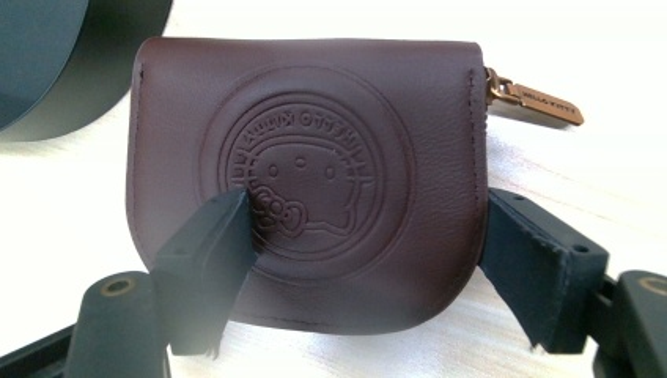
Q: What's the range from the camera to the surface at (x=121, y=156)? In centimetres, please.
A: 13.2
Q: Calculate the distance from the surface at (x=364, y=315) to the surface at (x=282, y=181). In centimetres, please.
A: 4.7
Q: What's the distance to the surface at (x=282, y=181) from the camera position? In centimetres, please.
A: 9.6
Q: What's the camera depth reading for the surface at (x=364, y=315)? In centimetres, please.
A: 10.2
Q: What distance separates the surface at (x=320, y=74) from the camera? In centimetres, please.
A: 9.0
